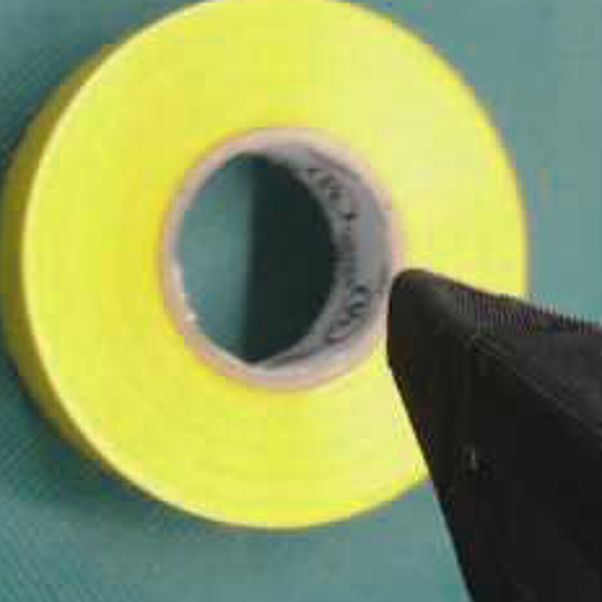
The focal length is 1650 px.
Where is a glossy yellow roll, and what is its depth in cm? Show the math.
Location: (299, 81)
Opposite edges: (130, 479), (381, 16)
Size in the image = √((381 − 130)² + (479 − 16)²) = 527 px
Real size ≈ 7.4 cm
Distance = focal length × real size / size in the image = 1650 × 7.4 / 527 = 23.2 cm
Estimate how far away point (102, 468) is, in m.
0.240
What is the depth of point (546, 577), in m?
0.132
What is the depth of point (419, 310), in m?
0.157
